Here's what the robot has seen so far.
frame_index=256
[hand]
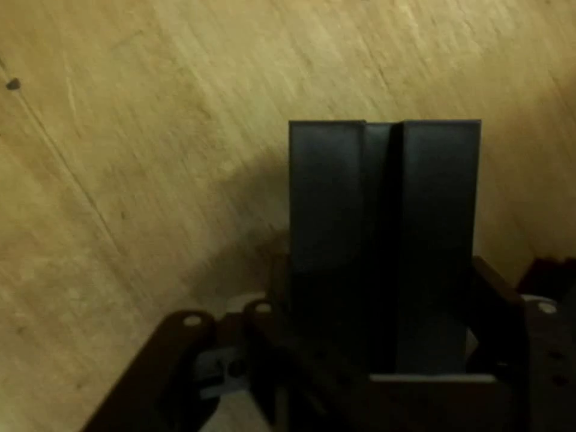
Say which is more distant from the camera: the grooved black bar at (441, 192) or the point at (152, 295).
point at (152, 295)

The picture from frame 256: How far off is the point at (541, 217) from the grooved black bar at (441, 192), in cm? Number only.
11.8

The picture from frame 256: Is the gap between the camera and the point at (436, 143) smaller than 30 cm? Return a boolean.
True

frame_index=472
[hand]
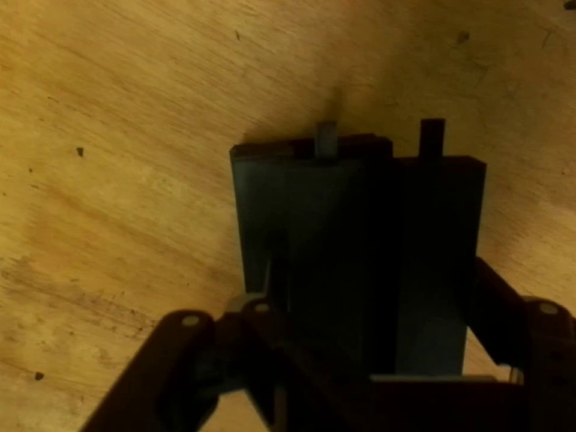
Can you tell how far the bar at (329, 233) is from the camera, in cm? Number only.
14.7

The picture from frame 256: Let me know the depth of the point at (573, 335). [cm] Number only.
11.3

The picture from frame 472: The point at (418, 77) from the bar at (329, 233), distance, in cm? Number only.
10.1

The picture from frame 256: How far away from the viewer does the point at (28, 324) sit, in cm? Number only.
22.0

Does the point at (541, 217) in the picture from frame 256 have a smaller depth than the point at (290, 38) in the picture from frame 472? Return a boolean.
False

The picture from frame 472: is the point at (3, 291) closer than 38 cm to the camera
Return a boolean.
True

